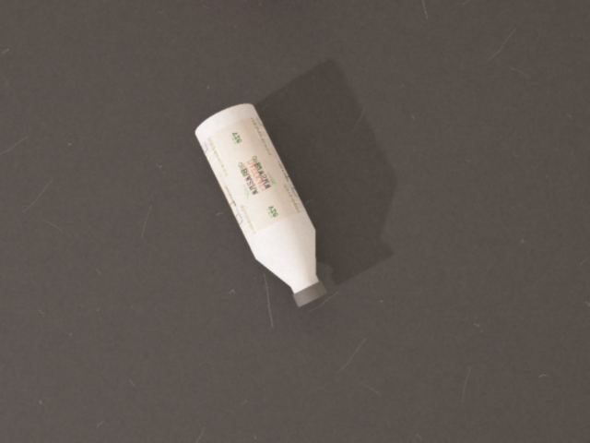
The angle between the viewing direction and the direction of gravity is 6°.
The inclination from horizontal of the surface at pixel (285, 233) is 7°.
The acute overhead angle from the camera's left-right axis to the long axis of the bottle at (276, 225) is 64°.
